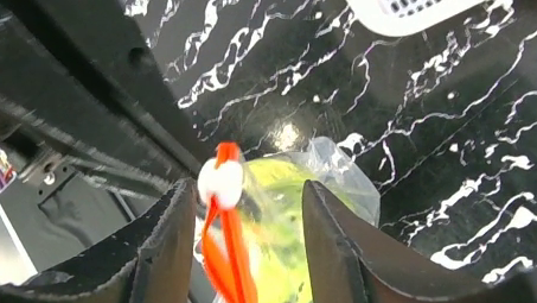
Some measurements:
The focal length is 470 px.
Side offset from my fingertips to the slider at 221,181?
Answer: 0.010 m left
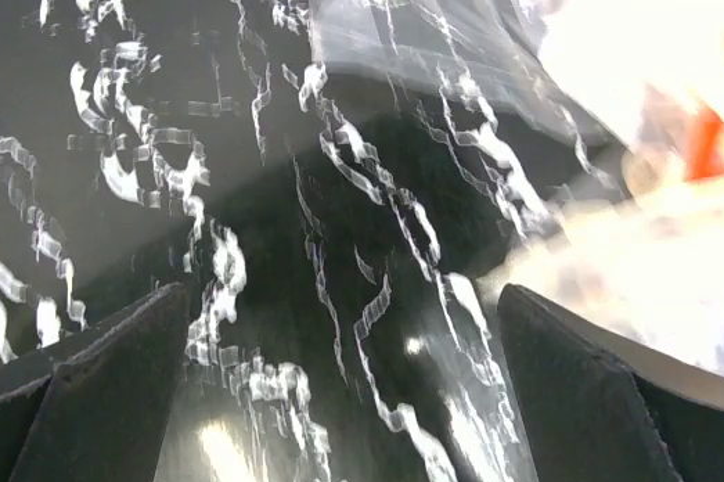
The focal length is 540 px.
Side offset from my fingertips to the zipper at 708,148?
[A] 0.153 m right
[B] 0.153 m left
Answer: [A] 0.153 m right
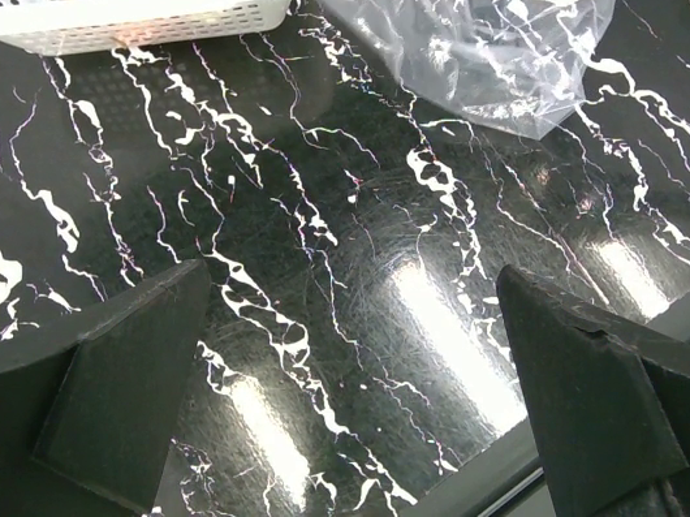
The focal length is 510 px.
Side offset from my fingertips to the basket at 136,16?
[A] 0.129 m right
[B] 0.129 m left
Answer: [B] 0.129 m left
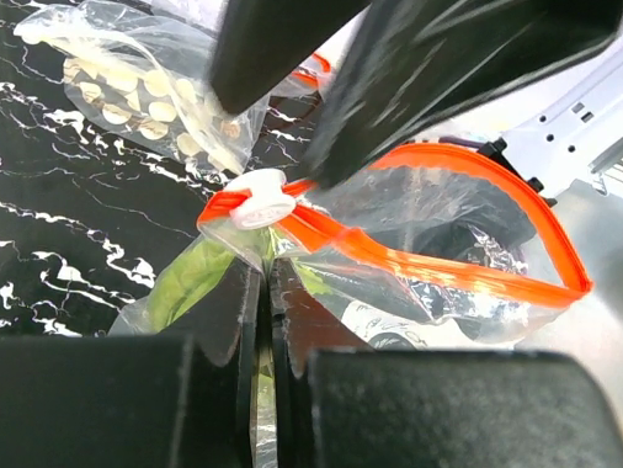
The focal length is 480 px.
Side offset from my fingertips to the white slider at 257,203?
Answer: 0.002 m left
